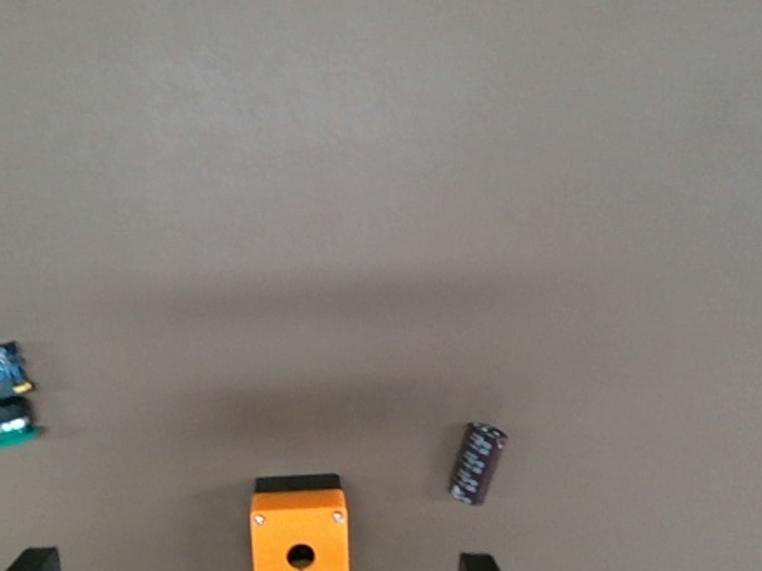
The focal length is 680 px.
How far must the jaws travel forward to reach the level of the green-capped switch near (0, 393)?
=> 34.9 cm
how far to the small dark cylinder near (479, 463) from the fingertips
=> 40.4 cm
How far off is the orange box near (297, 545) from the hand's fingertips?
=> 37.4 cm
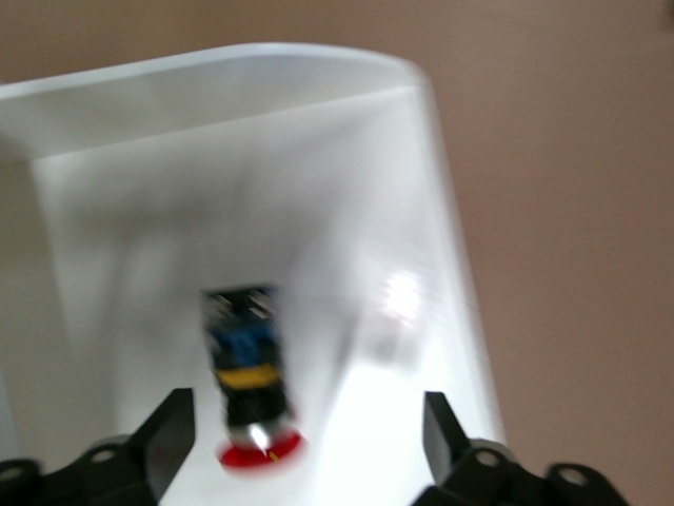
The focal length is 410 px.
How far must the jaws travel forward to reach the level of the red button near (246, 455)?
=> 2.6 cm
